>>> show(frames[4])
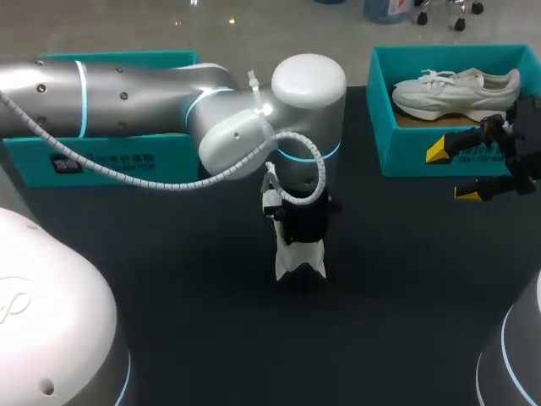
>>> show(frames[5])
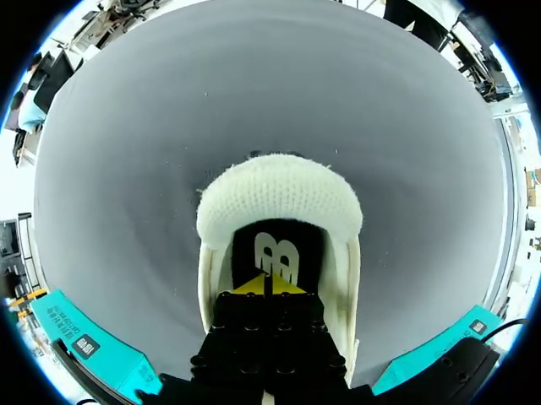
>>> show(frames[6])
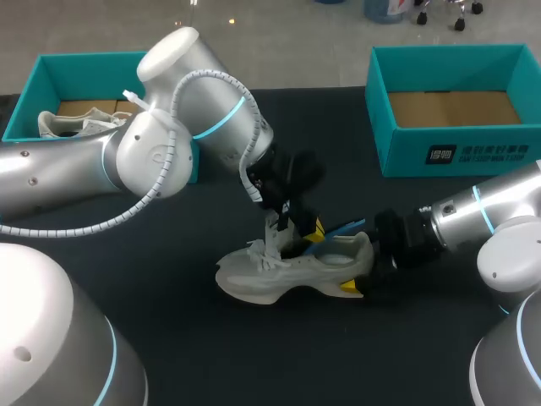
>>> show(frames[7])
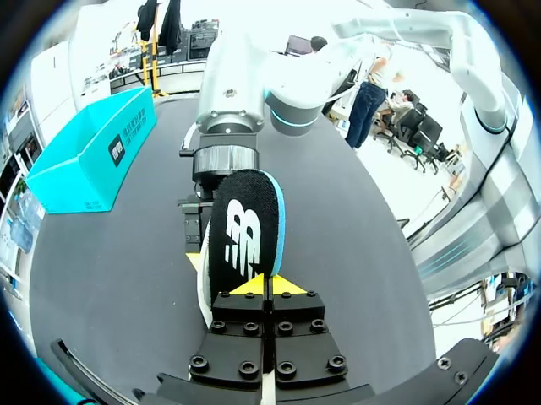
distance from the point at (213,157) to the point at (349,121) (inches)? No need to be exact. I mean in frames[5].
Approx. 5 inches.
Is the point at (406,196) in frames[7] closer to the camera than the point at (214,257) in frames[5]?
No.
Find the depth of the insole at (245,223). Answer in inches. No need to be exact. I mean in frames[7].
Approx. 5 inches.
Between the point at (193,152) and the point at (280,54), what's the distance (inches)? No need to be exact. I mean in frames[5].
Approx. 6 inches.
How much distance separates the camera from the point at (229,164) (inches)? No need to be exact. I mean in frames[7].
Approx. 6 inches.
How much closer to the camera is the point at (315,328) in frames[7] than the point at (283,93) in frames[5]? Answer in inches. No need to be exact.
3 inches.
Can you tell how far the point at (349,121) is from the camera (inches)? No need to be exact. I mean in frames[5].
Approx. 6 inches.
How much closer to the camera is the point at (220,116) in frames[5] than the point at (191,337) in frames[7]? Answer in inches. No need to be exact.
1 inch.
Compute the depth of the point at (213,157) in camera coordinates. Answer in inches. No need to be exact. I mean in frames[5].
Approx. 6 inches.
